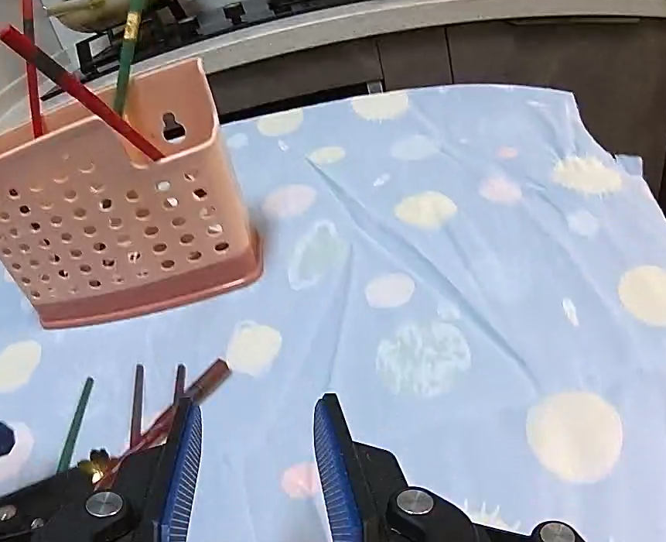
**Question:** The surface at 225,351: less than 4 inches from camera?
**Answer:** No

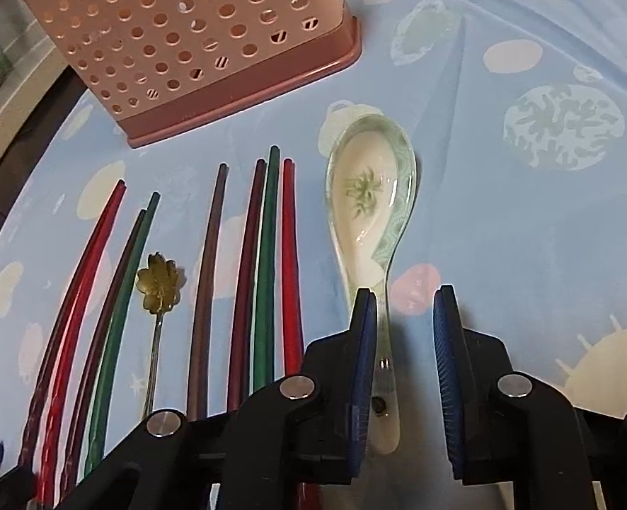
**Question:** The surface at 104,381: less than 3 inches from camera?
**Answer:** No

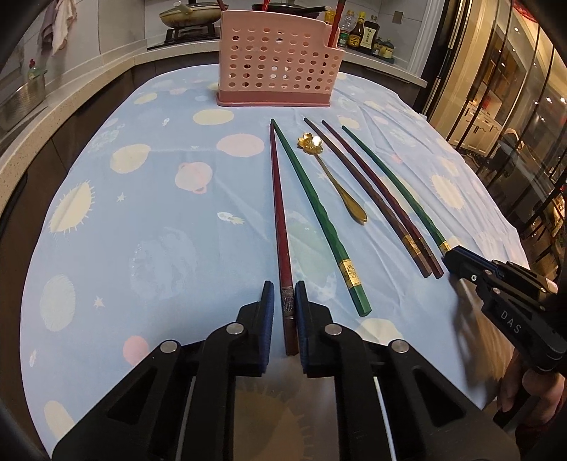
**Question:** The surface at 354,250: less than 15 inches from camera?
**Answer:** Yes

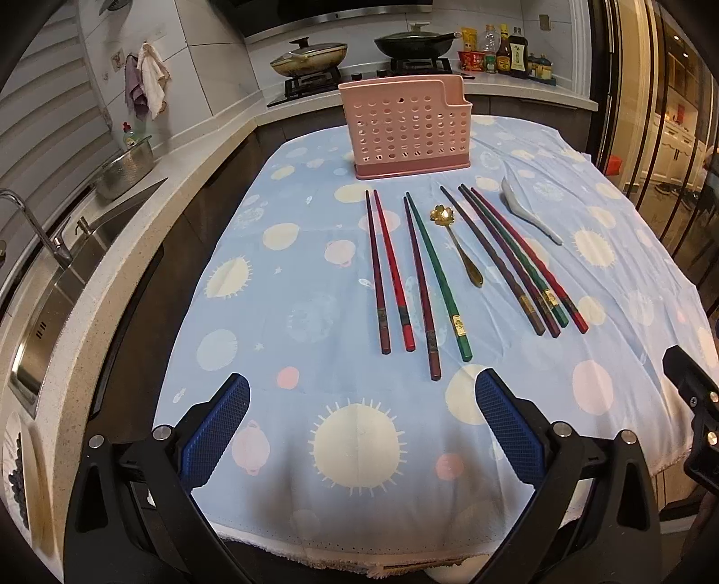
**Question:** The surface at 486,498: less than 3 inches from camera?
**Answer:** No

